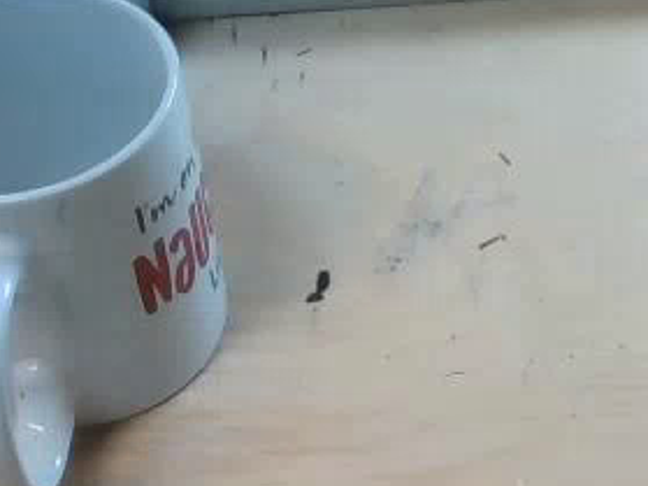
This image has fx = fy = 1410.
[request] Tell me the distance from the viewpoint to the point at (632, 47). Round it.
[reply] The depth is 20 inches.
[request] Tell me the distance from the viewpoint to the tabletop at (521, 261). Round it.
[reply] The depth is 17 inches.
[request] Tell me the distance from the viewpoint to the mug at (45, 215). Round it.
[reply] The depth is 14 inches.
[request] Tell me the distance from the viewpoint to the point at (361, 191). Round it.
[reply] The depth is 18 inches.
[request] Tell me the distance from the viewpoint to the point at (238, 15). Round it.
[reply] The depth is 21 inches.
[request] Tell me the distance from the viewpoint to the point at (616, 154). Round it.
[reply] The depth is 18 inches.
